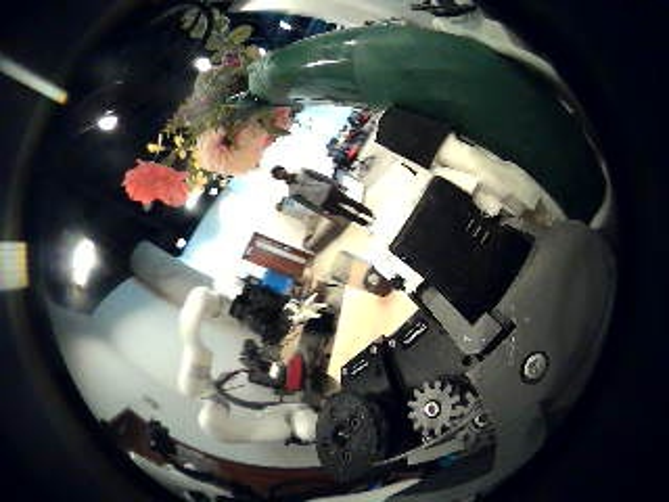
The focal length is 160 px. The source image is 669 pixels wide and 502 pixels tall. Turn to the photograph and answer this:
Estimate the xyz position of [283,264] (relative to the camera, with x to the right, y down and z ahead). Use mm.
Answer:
(-1243, 455, 4078)

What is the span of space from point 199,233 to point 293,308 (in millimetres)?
4677

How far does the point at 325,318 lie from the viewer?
2297mm

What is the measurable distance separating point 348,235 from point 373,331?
8.262ft

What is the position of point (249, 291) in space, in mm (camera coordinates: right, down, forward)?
(-193, 107, 347)

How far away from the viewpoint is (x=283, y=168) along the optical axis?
1.923 meters

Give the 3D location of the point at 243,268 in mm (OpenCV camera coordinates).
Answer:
(-2200, 542, 3685)

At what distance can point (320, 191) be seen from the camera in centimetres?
206.9

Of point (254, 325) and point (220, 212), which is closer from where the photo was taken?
point (254, 325)

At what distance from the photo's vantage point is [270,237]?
4.148m

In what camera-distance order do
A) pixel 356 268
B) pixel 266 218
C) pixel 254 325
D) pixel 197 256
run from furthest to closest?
pixel 266 218, pixel 197 256, pixel 356 268, pixel 254 325

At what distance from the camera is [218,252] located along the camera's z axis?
3.563 metres

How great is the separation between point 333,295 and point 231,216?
363.1cm

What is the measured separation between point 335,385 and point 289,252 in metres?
3.345

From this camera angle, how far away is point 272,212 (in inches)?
174.49

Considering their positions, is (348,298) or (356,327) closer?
(356,327)

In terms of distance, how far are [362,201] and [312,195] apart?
146.2cm

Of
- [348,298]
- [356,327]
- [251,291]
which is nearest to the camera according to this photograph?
[251,291]

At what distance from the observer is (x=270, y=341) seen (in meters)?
0.280

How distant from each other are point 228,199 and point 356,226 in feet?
12.588

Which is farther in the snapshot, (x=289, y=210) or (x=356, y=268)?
(x=289, y=210)

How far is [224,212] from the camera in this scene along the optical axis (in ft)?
12.882

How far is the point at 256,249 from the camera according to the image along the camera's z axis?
3.884 metres
